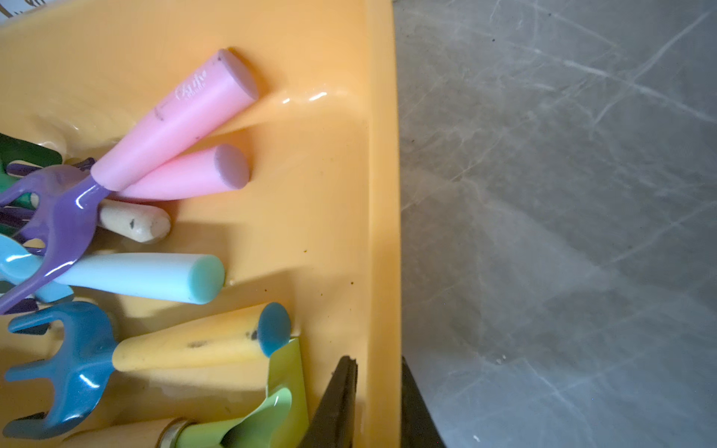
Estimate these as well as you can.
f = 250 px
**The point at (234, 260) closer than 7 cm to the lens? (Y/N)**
N.

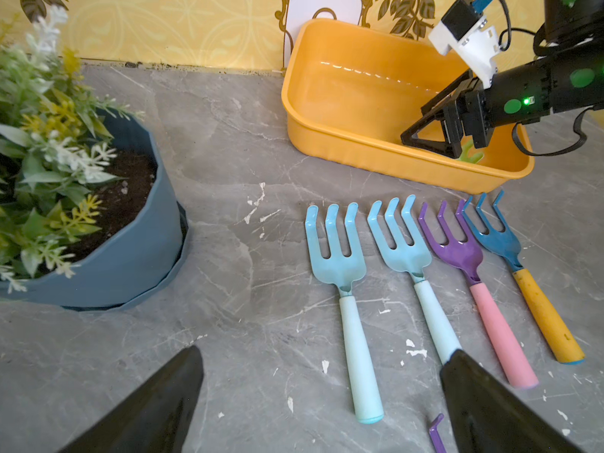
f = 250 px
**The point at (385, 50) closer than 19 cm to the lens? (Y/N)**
N.

